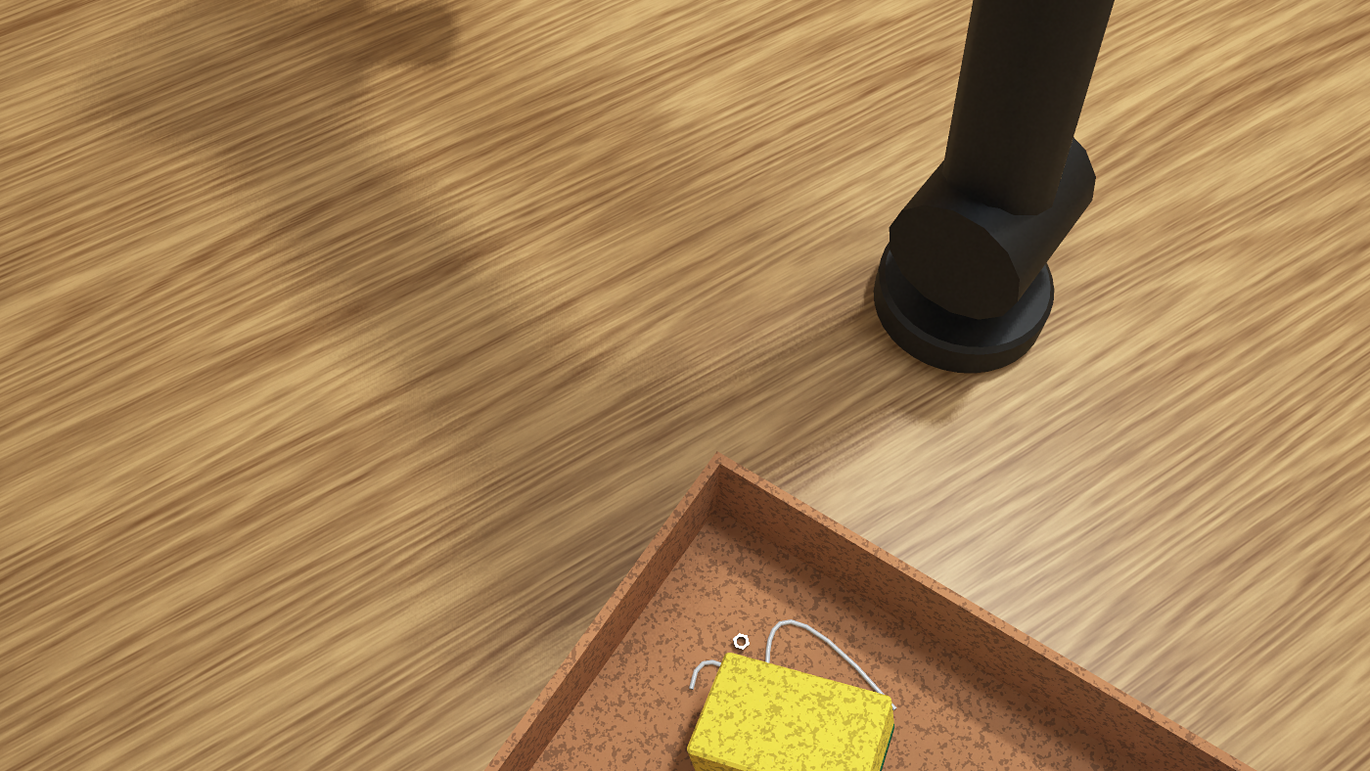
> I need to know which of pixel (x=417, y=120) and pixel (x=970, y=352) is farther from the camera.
pixel (x=417, y=120)
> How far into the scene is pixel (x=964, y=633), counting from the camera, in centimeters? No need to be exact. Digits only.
77
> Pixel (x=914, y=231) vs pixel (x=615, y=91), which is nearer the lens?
pixel (x=914, y=231)
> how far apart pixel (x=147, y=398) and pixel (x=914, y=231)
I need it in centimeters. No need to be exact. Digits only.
57
